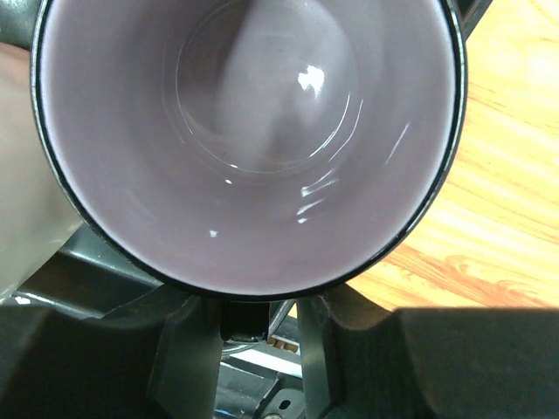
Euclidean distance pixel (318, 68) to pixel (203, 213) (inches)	3
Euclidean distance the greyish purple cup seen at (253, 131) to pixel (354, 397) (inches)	4
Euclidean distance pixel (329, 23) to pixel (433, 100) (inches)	2
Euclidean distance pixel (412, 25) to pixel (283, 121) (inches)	2
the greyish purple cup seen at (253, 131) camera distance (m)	0.13
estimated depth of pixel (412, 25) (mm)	75
